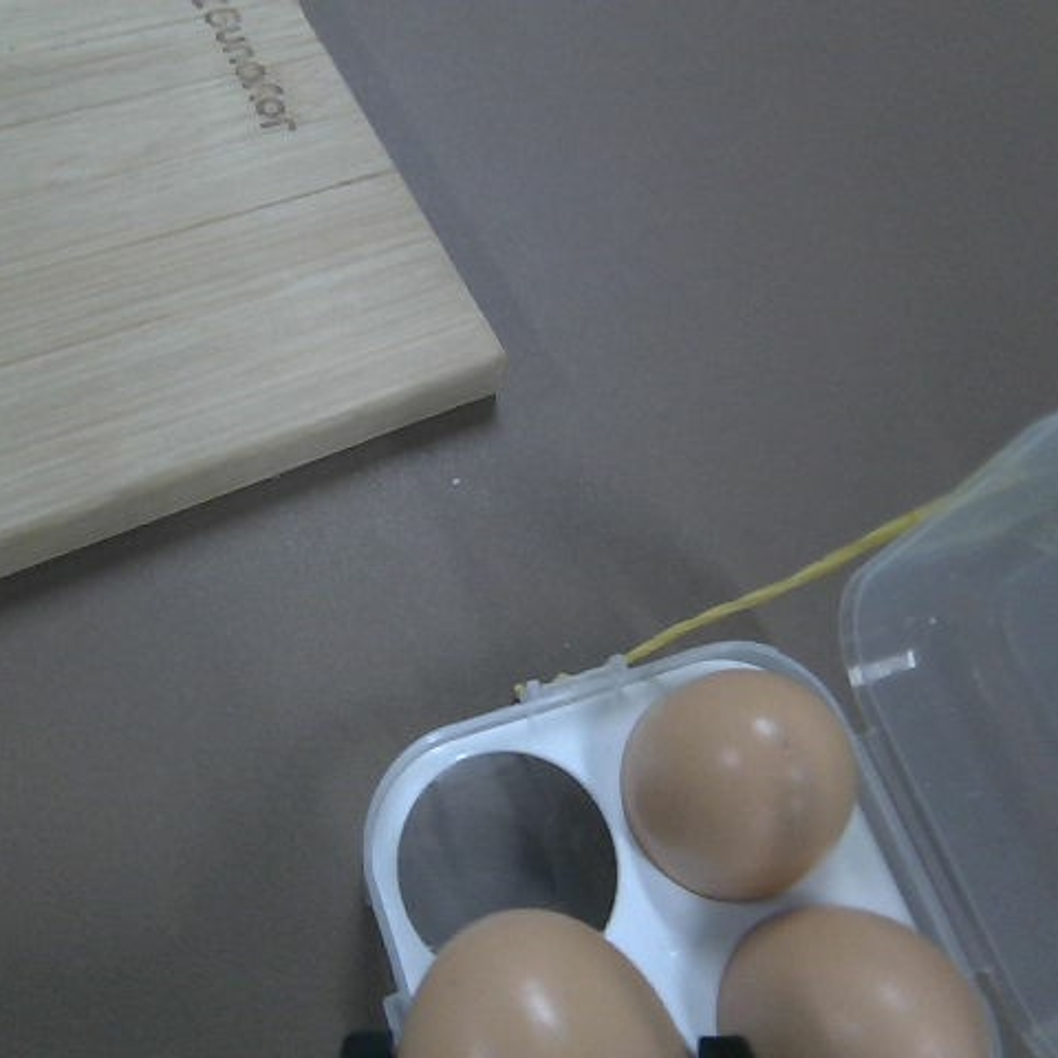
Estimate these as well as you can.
* **the egg seen at column 735, row 765 width (real):** 4.3 centimeters
